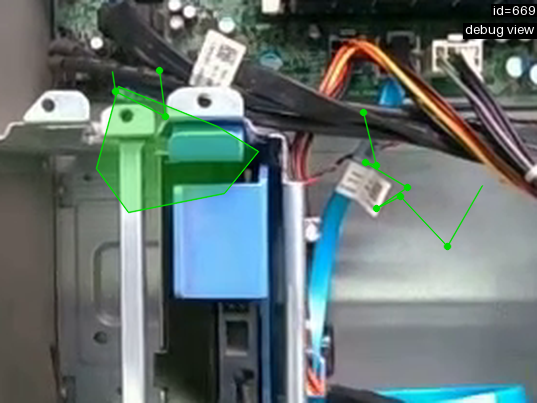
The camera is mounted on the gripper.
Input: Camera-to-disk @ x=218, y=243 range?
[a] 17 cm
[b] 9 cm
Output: [a] 17 cm
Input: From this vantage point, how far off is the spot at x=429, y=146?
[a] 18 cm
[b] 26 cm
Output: [b] 26 cm
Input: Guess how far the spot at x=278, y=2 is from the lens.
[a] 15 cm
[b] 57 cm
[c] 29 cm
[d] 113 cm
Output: [c] 29 cm
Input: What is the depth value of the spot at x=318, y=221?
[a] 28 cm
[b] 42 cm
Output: [a] 28 cm
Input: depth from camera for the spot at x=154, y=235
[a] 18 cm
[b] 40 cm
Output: [a] 18 cm
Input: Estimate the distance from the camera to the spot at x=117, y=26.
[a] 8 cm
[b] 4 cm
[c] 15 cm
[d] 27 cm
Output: [d] 27 cm
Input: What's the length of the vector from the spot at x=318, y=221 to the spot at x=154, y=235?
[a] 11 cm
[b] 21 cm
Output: [a] 11 cm
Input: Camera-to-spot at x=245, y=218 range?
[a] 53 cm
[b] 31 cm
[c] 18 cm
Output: [c] 18 cm
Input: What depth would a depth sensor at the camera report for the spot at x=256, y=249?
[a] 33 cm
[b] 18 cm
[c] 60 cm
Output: [b] 18 cm
